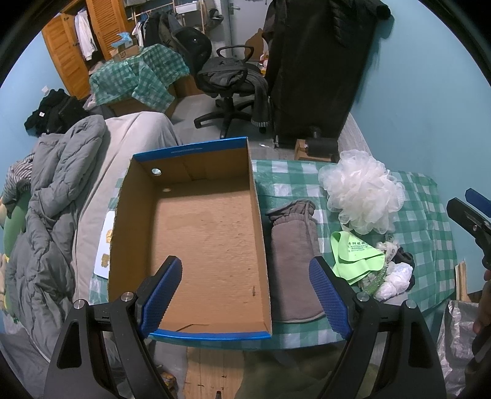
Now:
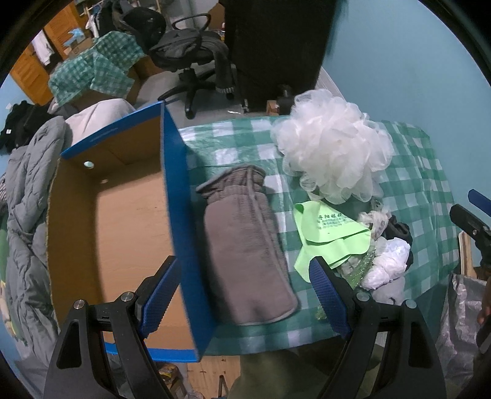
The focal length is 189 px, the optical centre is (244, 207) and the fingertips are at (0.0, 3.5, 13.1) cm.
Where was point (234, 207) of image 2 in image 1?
[296, 229]
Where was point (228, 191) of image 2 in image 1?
[292, 217]
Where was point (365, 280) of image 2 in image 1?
[378, 292]
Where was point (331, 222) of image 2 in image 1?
[357, 247]
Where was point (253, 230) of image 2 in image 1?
[307, 247]
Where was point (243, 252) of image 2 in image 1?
[300, 262]
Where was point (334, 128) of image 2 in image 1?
[369, 181]
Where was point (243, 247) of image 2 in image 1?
[300, 258]
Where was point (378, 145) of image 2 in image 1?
[395, 194]
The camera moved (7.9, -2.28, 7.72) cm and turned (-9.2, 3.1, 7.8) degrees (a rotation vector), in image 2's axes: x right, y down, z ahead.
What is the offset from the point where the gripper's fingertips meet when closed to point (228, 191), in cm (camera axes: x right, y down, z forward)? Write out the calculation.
Same point in image 1: (292, 217)
Lens distortion: small
With the camera's turn undone = (292, 217) rotated by (9.2, -3.1, -7.8) degrees = (280, 181)
Disparity in x = 280 - 228 = 52 px
Pixels from centre = 280 - 244 = 36 px
Depth = (focal length * move right - pixels from centre * move ahead) / disparity = (189 * 7.9 - 36 * 7.72) / 52 = (1493.1 - 277.92) / 52 = 1215.18 / 52 = 23.4 cm
Right of the camera = (x - centre x) * depth / focal length = (228 - 244) * 23.4 / 189 = -2.0 cm
Down from the camera = (y - centre y) * depth / focal length = (191 - 207) * 23.4 / 189 = -2.0 cm
From the fingertips = (right, down, depth) - fingertips = (-2.0, -2.0, 23.4) - (0.0, 3.5, 13.1) = (-2.0, -5.5, 10.3) cm
Between the fingers? no
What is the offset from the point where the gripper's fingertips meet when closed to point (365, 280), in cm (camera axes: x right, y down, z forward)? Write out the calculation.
Same point in image 1: (378, 292)
Lens distortion: too large to triangulate
Depth ≈ 20.7 cm
Right of the camera ≈ 16.7 cm
Down from the camera ≈ 10.1 cm
From the fingertips = (right, down, depth) - fingertips = (16.7, 10.1, 20.7) - (0.0, 3.5, 13.1) = (16.7, 6.6, 7.6) cm
Between the fingers? no
